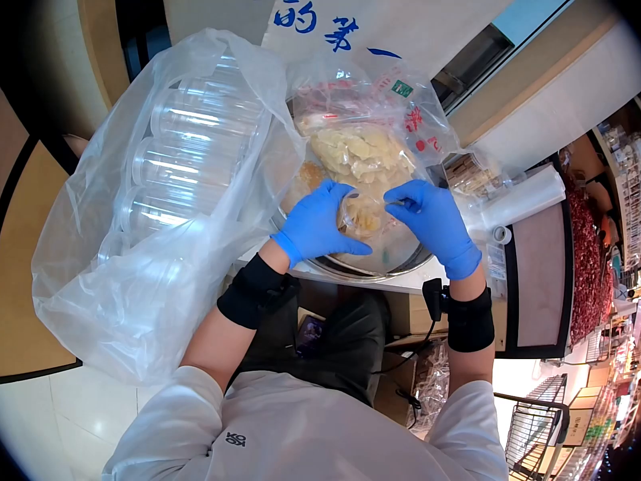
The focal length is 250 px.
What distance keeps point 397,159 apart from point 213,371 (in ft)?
1.680

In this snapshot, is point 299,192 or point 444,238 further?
point 299,192

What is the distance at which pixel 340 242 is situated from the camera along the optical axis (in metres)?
0.348

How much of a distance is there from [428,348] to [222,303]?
1.928 feet

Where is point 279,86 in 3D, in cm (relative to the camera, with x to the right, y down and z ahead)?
(-5.4, -20.8, 28.2)

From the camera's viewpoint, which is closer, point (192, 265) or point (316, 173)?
point (192, 265)

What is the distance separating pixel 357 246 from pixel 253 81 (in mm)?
268

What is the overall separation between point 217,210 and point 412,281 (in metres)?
0.432

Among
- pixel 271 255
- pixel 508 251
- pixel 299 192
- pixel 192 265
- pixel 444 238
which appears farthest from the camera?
pixel 508 251

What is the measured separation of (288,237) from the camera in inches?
12.91

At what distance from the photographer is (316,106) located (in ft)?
1.620

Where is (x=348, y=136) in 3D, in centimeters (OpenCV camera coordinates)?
(5.7, -20.7, 45.9)

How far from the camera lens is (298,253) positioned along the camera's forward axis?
1.057ft

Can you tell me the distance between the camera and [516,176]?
0.604 m

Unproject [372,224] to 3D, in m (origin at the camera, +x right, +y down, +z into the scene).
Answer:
(0.080, -0.024, 0.377)

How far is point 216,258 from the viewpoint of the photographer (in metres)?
0.273

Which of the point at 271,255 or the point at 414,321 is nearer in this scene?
the point at 271,255

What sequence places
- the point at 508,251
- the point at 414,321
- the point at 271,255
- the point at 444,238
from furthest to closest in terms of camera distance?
1. the point at 508,251
2. the point at 414,321
3. the point at 271,255
4. the point at 444,238

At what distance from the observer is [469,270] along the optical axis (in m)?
0.268

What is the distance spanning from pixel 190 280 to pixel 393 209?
10.98 inches

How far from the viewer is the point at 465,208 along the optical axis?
0.670 meters

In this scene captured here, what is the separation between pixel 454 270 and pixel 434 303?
8.6 cm

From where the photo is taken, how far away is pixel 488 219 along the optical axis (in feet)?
2.222
